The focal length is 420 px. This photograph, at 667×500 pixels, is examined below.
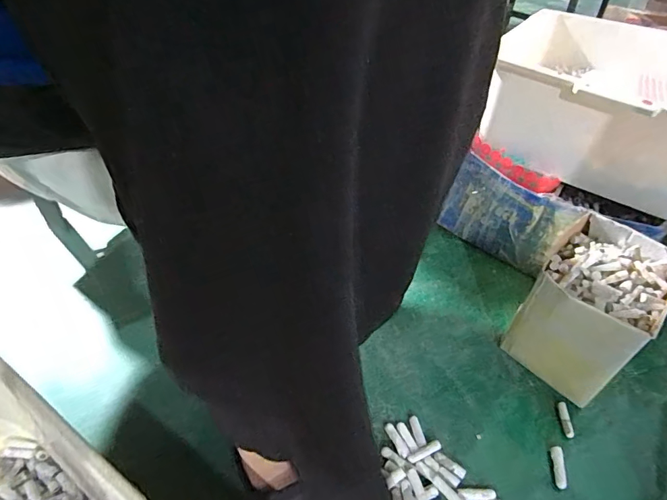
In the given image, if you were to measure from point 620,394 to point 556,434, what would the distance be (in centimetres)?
10.7

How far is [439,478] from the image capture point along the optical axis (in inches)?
14.04

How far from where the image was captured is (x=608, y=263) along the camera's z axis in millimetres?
390

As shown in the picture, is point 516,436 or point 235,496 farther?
point 516,436

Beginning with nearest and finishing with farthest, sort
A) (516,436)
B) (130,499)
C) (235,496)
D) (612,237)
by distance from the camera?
(130,499) < (235,496) < (516,436) < (612,237)

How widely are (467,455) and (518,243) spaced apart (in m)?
0.28

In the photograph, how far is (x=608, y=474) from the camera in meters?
0.37

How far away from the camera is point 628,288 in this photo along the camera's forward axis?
37.1cm

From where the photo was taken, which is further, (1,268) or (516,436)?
(1,268)

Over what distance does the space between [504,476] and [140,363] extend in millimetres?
367

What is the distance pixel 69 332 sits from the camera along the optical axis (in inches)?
25.29

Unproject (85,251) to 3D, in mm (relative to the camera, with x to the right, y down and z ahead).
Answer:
(-312, 1, 553)

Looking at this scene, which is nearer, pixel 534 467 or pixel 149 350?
pixel 534 467

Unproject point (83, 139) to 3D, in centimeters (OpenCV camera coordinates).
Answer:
(-20.0, -8.9, 35.1)

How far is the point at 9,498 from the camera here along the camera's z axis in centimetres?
31.5

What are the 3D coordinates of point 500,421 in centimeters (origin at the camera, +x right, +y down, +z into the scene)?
(16.6, 17.0, 40.6)

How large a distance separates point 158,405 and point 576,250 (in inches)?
17.26

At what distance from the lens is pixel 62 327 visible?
639mm

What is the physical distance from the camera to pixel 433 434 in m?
0.39

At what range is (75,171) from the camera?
0.44 m

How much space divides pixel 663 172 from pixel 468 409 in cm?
31.7

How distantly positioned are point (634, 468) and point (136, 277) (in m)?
0.58

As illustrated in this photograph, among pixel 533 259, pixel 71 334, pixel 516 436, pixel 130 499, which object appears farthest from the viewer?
pixel 71 334
